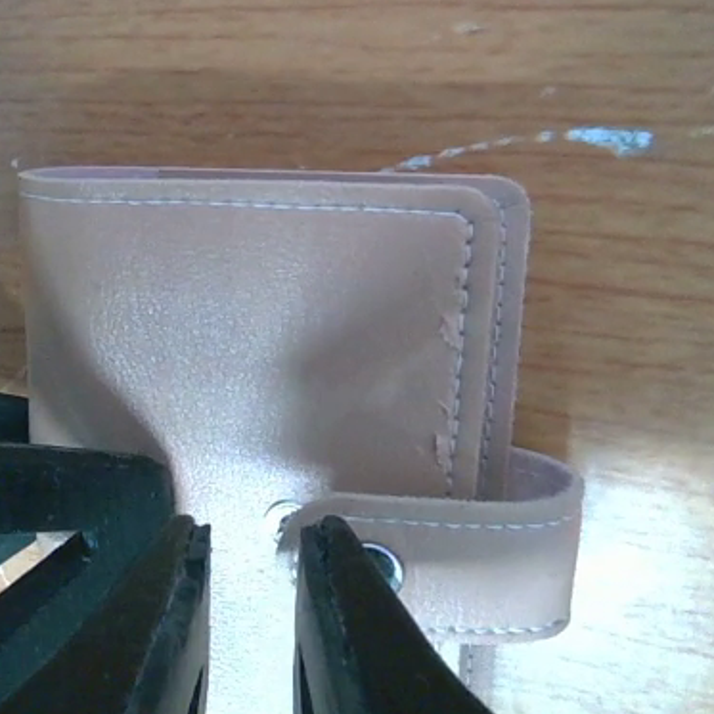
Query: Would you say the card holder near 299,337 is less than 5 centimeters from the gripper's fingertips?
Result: yes
